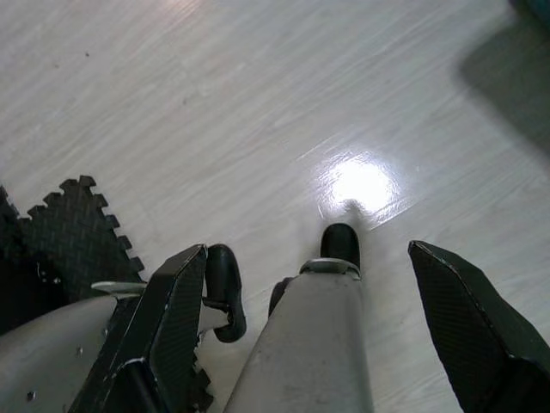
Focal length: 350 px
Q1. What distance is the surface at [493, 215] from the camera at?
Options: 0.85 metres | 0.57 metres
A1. 0.57 metres

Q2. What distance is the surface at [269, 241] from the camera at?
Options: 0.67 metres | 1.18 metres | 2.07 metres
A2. 0.67 metres

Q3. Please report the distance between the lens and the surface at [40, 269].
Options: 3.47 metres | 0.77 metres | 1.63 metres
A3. 0.77 metres

